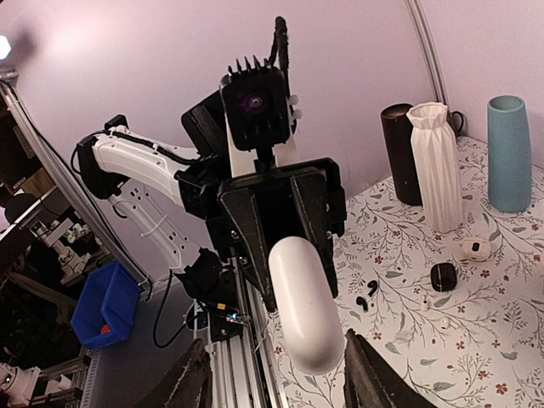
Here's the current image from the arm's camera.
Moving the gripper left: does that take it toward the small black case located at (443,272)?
no
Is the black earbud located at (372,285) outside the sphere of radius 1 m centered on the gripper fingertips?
no
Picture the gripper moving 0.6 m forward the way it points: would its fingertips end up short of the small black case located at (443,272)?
no
